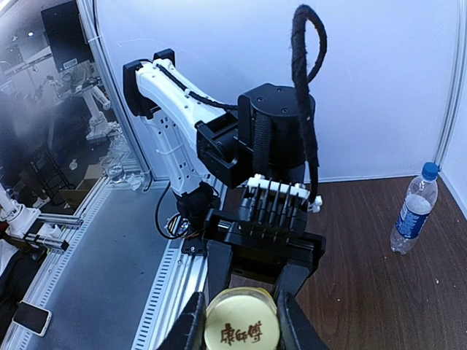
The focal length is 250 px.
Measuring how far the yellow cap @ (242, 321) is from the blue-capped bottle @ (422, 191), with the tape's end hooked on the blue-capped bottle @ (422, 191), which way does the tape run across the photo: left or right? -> left
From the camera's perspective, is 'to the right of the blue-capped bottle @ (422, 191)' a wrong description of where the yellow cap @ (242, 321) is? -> yes
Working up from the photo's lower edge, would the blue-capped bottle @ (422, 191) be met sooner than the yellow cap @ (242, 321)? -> no
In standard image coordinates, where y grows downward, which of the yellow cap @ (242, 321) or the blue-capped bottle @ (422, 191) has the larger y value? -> the yellow cap
